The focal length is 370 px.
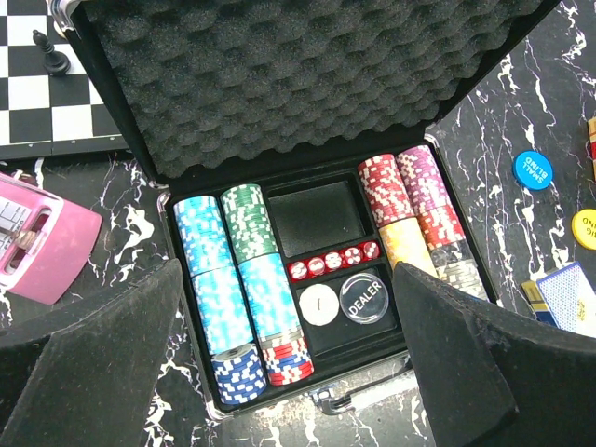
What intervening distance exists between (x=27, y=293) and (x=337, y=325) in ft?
0.891

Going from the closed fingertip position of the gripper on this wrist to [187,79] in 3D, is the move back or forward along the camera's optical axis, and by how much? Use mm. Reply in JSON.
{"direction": "forward", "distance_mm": 70}

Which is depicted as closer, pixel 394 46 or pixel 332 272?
pixel 394 46

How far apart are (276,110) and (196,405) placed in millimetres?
268

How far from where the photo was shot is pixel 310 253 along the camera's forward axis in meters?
0.358

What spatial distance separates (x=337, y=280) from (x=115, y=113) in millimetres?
247

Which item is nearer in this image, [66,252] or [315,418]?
[66,252]

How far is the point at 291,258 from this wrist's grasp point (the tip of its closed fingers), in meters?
0.205

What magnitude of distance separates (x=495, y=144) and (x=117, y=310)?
482mm

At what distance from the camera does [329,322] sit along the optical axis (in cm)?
35.7

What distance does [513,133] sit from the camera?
45.9 cm

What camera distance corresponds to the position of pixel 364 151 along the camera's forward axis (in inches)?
14.69

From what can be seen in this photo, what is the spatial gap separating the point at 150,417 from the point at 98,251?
0.159 metres

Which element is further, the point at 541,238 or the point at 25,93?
the point at 541,238

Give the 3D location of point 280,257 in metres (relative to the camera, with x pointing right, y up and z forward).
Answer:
(-0.010, -0.029, 0.344)

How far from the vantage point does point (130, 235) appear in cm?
35.5

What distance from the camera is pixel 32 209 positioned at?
27.6 centimetres

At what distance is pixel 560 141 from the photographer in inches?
18.42

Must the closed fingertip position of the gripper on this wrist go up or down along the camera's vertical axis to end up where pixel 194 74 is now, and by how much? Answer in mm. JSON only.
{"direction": "up", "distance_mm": 110}

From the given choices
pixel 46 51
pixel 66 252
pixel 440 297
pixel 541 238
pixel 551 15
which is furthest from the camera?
pixel 551 15

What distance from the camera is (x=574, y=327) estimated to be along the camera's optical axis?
0.384 m

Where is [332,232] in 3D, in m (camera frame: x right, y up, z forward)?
(0.043, -0.006, 0.380)

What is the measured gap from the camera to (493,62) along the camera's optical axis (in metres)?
0.298

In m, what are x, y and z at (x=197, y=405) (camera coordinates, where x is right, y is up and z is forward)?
(-0.085, -0.162, 0.329)

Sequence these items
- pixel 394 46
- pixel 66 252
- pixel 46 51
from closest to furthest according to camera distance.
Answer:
pixel 394 46 → pixel 66 252 → pixel 46 51

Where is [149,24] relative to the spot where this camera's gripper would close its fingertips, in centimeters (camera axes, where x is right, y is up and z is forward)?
(-6.7, 11.7, 2.7)

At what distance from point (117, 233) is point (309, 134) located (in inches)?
8.18
